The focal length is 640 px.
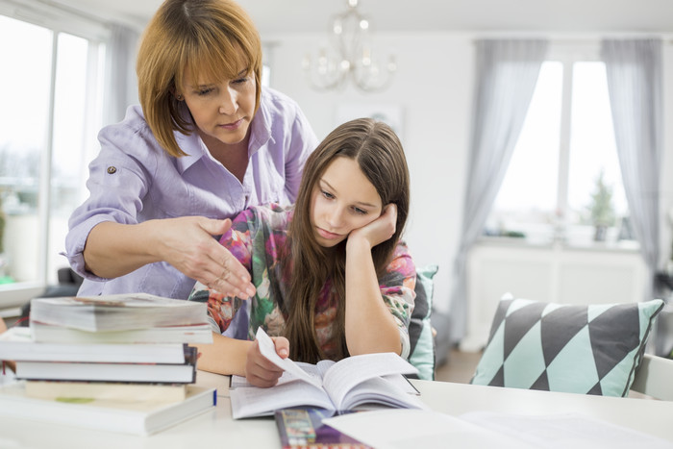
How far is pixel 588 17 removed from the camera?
5383 millimetres

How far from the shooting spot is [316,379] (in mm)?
1092

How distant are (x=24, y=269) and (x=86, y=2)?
7.66 feet

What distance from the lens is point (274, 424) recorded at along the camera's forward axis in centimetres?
91

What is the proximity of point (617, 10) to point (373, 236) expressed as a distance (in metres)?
4.61

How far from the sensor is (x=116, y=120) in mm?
5723

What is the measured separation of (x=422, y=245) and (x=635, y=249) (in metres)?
1.90

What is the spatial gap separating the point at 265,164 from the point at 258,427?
3.22 ft

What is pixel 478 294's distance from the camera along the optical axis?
6039 millimetres

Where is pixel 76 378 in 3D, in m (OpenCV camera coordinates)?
(-0.36, 0.21, 0.87)

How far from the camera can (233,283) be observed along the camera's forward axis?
101cm

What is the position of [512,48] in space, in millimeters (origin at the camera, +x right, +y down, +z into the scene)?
(1621, -1616, 5859)

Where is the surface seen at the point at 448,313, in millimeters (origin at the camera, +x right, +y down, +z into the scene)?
(995, 795, 5668)

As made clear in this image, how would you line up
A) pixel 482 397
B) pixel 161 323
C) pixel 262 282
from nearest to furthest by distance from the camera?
pixel 161 323
pixel 482 397
pixel 262 282

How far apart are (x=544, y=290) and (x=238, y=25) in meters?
5.06

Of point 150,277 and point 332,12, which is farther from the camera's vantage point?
point 332,12

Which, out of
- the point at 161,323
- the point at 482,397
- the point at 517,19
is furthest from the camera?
the point at 517,19

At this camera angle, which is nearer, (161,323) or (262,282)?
(161,323)

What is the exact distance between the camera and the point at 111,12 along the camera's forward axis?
5754 mm

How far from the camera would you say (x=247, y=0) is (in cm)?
527

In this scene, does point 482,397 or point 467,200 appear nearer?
point 482,397

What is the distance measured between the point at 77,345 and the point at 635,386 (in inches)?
51.4

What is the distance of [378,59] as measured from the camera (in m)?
6.26
